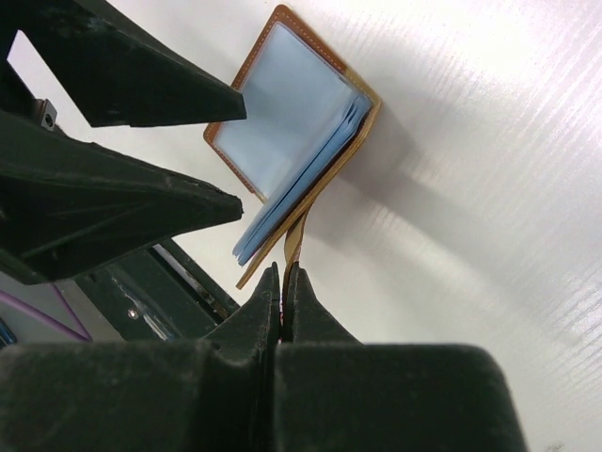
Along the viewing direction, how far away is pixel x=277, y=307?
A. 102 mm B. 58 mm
A.
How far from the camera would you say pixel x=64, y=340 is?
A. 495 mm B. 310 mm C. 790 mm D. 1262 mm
A.
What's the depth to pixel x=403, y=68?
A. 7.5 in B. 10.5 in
A.
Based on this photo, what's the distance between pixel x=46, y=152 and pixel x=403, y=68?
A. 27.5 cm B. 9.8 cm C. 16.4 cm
C.
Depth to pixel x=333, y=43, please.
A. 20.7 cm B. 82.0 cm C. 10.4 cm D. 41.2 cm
A.
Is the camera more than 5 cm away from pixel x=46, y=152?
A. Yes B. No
A.
